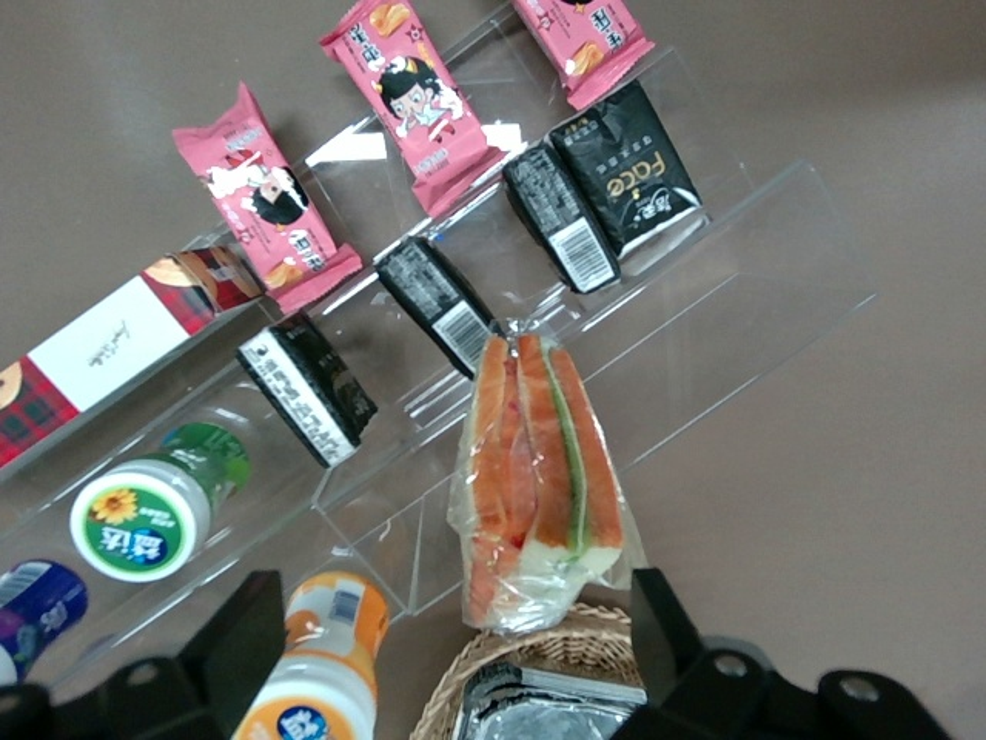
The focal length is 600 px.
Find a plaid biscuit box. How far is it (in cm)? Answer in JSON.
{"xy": [142, 322], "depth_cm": 30.5}
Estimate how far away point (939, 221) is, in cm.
43.3
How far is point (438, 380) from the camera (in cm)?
42.7
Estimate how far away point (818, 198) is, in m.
0.42
